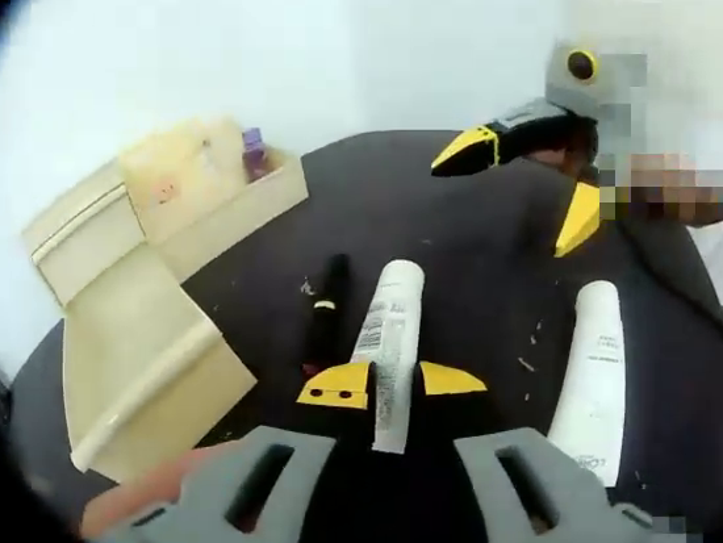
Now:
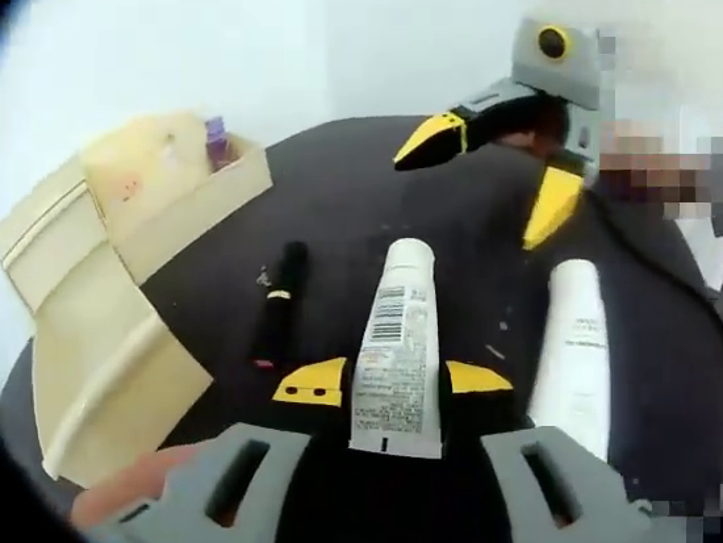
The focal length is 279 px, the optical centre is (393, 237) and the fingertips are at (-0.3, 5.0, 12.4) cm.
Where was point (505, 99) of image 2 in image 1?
[537, 117]
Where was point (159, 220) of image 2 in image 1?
[197, 225]
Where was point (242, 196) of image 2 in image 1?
[279, 206]
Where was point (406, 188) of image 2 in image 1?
[440, 202]
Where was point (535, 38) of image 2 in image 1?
[565, 61]
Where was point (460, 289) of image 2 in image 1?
[491, 304]
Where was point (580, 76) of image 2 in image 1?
[607, 98]
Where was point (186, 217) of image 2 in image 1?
[224, 224]
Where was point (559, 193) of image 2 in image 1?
[587, 211]
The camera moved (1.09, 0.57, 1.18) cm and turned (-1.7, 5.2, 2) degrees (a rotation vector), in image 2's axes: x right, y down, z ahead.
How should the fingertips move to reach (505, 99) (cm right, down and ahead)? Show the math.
Match in image 1: (537, 117)
Lens distortion: too large to triangulate
Depth by eye ~ 17.7 cm
Right of the camera ~ 8.3 cm
Down from the camera ~ -10.2 cm
Offset = (right, down, depth) - fingertips = (8.3, -10.2, 17.7) - (-0.3, 5.0, 12.4) = (8.6, -15.2, 5.3) cm
Would closing now pinch that exact spot? no
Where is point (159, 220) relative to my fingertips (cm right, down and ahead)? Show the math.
Match in image 1: (197, 225)
Lens distortion: too large to triangulate
Depth by eye ~ 20.3 cm
Right of the camera ~ -23.2 cm
Down from the camera ~ -1.7 cm
Offset = (right, down, depth) - fingertips = (-23.2, -1.7, 20.3) - (-0.3, 5.0, 12.4) = (-22.9, -6.7, 7.9) cm
Would closing now pinch that exact spot? no
